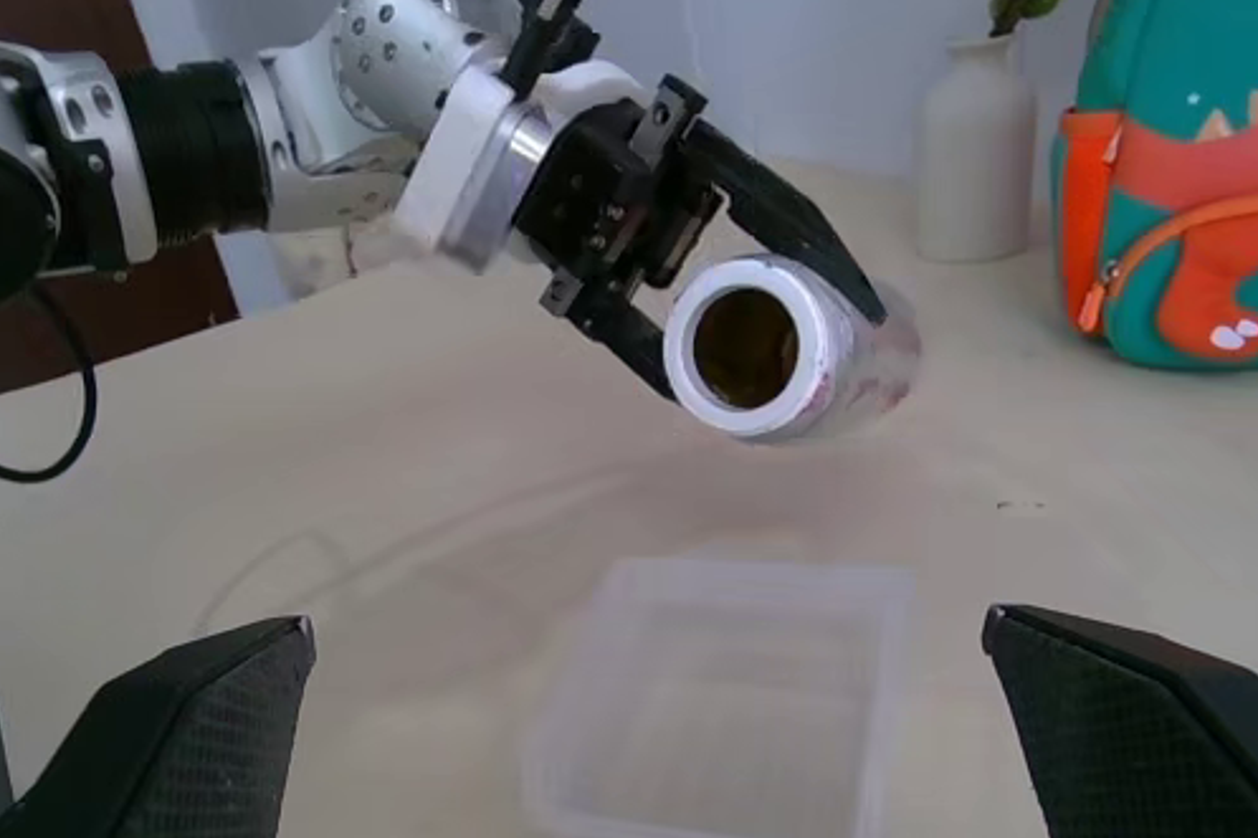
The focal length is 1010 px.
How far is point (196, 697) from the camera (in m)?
0.08
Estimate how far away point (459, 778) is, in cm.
33.9
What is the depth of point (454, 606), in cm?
42.8
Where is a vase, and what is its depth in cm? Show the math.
Position in the image: (978, 127)
Opposite edges: (977, 41), (977, 259)
Size in pixels = 259 - 41 = 218 px
True size ≈ 13.3 cm
Depth = focal length * true size / size in pixels = 1010 * 13.3 / 218 = 61.6 cm
